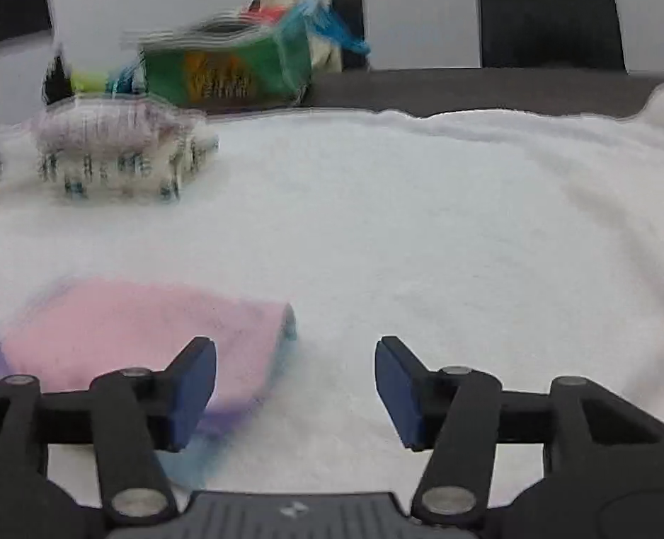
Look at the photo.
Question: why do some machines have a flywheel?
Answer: a flywheel stores spinning energy so the machine runs more smoothly.

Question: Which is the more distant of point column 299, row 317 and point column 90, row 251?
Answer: point column 90, row 251

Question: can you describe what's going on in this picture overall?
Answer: a black two-fingered gripper is held open over a surface covered with a white cloth. a folded pink cloth with blue and purple layers under it lies by the left finger, and a blurry package with printing on it sits further back on the left. behind that there's a green box or bag with some colorful items around it.

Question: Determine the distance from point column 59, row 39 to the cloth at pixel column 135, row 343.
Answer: 279.5 cm

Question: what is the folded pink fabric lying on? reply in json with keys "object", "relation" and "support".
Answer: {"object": "folded pink fabric", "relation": "on", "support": "white cloth"}

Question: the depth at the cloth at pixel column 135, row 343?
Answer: 19.0 cm

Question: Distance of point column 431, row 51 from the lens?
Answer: 227.9 cm

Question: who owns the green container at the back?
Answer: i can't tell who owns it from a photo.

